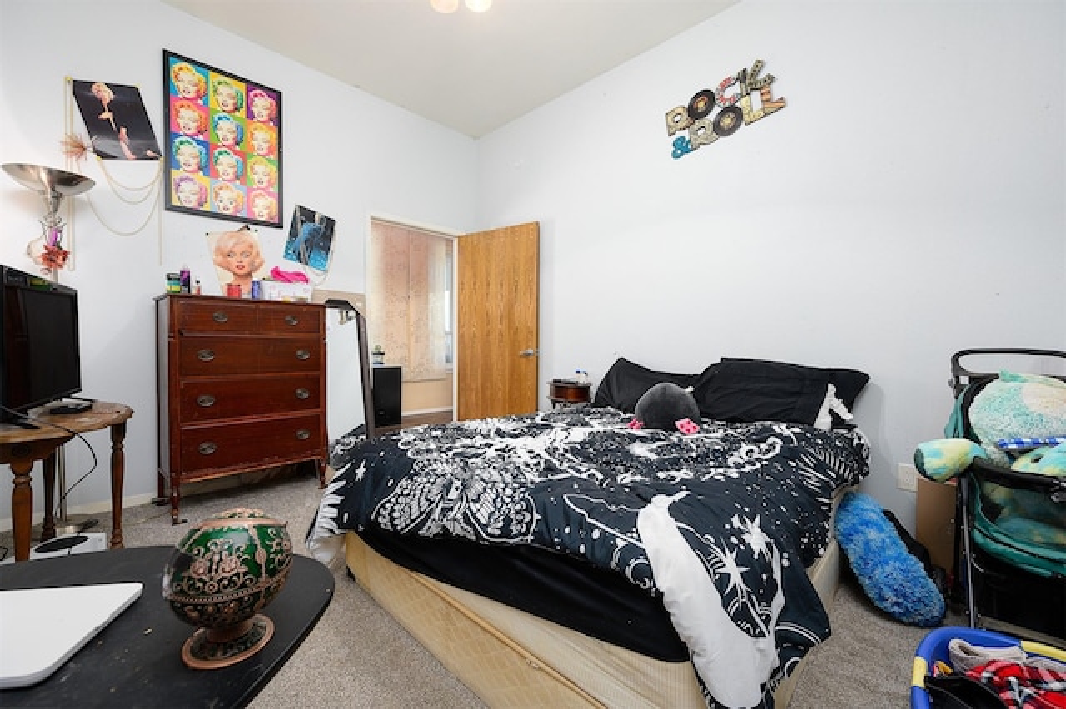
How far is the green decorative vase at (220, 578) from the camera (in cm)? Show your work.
Edges: (226, 510), (226, 667)
Actual span: about 22.5 cm
Span in the image = 667 - 510 = 157 px
Focal length: about 450 px
Depth = focal length * actual span / span in the image = 450 * 22.5 / 157 = 64.5 cm
